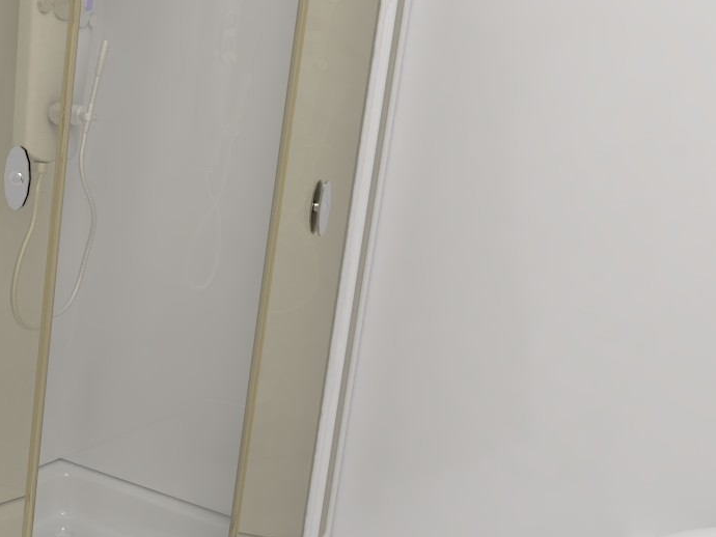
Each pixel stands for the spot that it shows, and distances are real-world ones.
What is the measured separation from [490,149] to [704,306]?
1.83ft

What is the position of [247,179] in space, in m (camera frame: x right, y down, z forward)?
(-0.28, -0.22, 2.30)

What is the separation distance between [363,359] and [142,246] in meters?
0.68

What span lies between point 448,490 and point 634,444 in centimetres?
44

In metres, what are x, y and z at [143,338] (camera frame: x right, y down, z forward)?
(-0.58, 0.19, 2.46)

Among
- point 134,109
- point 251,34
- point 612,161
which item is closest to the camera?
point 612,161

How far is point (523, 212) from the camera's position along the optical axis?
6.77 ft

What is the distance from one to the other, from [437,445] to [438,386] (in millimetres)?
143

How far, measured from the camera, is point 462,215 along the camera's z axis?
6.94ft

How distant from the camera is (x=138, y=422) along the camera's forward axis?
2.48 metres

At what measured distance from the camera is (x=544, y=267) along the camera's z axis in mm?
2058

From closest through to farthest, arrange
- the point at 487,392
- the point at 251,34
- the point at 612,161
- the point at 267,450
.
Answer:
the point at 267,450 → the point at 612,161 → the point at 487,392 → the point at 251,34

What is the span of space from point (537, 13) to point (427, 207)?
481 mm

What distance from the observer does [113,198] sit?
2.46m

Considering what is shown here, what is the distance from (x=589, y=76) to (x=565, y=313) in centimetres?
51

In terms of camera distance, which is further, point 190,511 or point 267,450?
point 190,511

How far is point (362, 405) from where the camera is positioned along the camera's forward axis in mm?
2245

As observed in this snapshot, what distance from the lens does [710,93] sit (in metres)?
1.91

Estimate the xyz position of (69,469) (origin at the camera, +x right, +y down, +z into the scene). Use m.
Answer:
(-0.82, 0.57, 2.54)

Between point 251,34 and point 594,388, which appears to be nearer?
point 594,388

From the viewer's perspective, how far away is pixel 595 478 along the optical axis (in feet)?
6.73

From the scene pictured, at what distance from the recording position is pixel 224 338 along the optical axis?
93.0 inches
